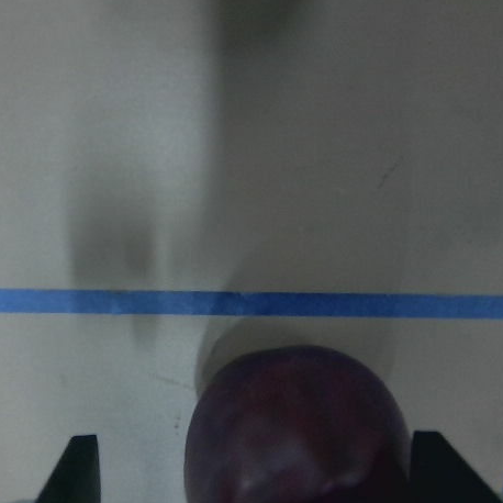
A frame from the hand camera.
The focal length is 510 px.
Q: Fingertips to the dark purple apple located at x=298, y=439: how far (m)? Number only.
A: 0.018
